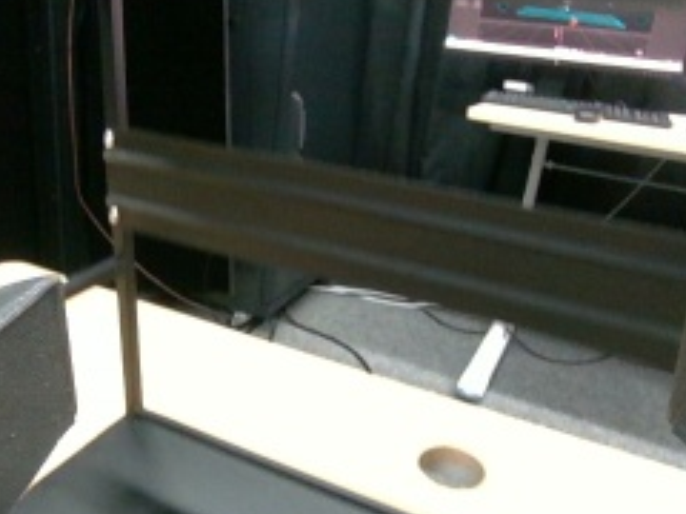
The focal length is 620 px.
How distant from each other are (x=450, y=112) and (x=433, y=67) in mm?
150

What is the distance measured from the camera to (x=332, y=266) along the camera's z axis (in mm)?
296

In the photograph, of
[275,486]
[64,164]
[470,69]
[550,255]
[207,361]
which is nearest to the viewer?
[550,255]

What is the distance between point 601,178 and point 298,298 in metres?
0.93

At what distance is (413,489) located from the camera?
360 mm

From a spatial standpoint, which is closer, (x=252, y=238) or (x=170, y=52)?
(x=252, y=238)

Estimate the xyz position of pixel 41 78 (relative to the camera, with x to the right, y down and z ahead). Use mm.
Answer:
(-578, -343, 1158)

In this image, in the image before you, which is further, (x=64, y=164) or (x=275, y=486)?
(x=64, y=164)

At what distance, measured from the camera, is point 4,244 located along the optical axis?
1.20m

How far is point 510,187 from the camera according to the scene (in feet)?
5.90

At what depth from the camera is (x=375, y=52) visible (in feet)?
6.57

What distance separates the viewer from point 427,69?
1884mm

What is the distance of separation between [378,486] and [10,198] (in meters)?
1.11

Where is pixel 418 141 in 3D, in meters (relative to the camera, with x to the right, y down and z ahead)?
(0.235, -0.364, 1.964)

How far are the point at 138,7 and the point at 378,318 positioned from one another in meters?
1.08

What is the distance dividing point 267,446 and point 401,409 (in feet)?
0.33

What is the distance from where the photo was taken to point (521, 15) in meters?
1.57

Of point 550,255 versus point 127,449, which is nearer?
point 550,255

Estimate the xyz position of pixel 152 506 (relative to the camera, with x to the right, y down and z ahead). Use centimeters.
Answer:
(-9.7, 12.8, 31.4)

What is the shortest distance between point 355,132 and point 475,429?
1.77 m

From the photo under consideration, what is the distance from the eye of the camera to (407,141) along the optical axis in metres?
2.02

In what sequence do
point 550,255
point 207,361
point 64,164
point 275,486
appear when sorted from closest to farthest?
point 550,255
point 275,486
point 207,361
point 64,164

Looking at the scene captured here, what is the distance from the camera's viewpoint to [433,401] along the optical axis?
444 millimetres
